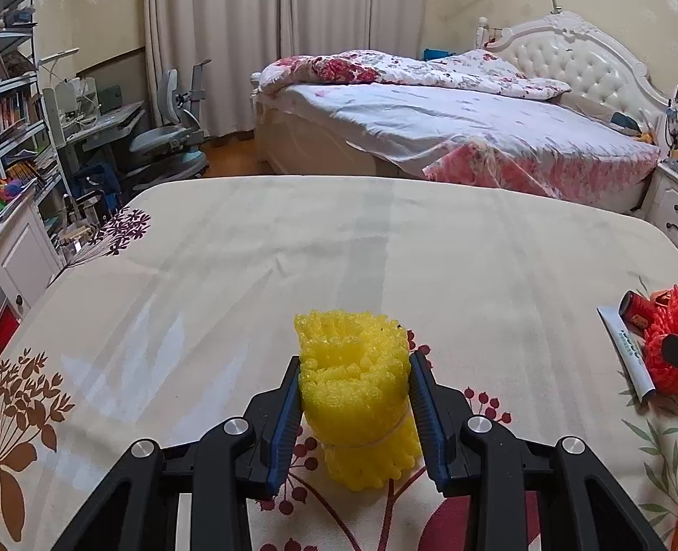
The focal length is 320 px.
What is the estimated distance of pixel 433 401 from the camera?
86 millimetres

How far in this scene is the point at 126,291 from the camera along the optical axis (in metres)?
0.229

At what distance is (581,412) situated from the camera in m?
0.137

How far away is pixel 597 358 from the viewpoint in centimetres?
16.5

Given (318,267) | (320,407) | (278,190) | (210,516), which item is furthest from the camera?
(278,190)

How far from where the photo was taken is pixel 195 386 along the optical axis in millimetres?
165

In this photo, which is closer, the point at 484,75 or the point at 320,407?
the point at 320,407

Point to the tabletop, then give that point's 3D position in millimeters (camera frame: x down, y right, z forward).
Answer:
(300, 247), at (-23, -32, 263)

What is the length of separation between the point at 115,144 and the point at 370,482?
2.512 meters

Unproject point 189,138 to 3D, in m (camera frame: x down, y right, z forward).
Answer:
(-0.901, -0.988, 1.828)

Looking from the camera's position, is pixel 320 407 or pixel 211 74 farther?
pixel 211 74

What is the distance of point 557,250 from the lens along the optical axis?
25.9 centimetres

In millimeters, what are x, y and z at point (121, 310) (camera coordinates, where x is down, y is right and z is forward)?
(26, -172, 212)

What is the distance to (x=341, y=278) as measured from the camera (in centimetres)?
23.3

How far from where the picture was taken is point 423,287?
8.86 inches

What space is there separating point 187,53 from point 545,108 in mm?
2440

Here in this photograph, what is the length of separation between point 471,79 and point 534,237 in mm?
1396

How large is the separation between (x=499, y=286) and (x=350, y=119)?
0.688 metres
